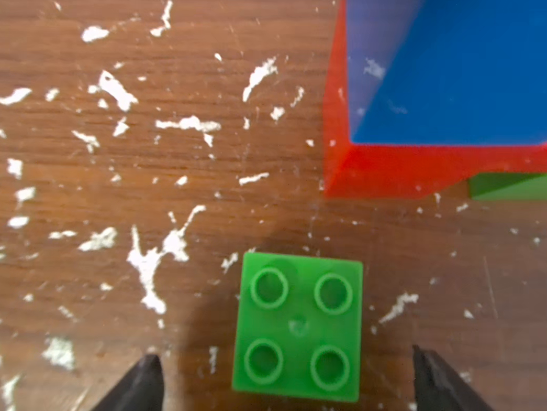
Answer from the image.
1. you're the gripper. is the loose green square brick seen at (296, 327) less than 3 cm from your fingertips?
yes
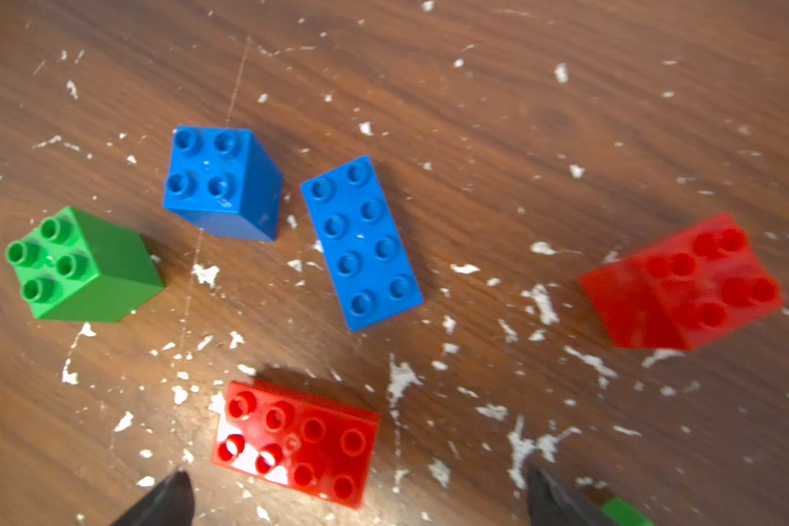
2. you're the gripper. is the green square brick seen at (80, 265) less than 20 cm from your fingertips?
yes
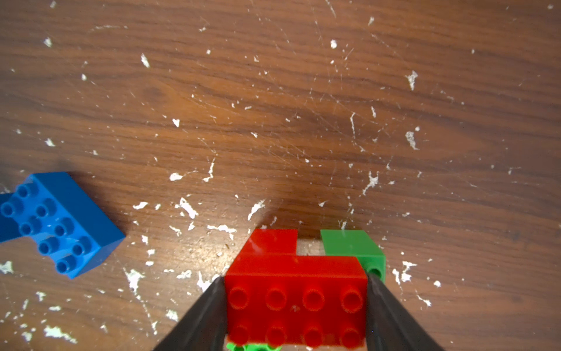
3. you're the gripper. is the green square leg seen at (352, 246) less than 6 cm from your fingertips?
yes
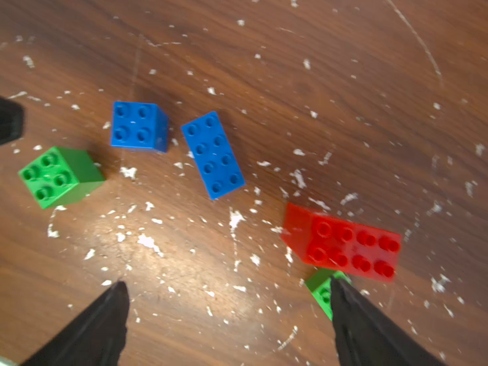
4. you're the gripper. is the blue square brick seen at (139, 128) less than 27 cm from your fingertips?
yes
